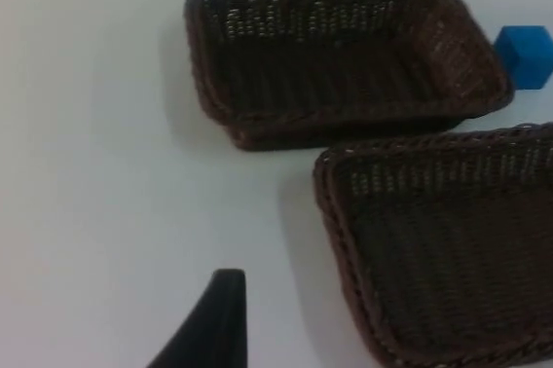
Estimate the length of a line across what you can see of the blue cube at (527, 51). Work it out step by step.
Real size ~ 7.2 cm
Edge pixels: (514, 26), (545, 85)
Apparent size = sqrt((545 - 514)**2 + (85 - 26)**2) = 67 px
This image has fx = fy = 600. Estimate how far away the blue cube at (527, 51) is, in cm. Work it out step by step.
Distance from the camera = focal length * real size / apparent size = 600 * 7.2 / 67 = 64.5 cm
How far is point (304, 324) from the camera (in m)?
0.456
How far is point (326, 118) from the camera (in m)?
0.502
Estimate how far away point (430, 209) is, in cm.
52.3
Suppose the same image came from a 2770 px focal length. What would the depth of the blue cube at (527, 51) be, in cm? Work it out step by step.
Distance from the camera = focal length * real size / apparent size = 2770 * 7.2 / 67 = 297.7 cm
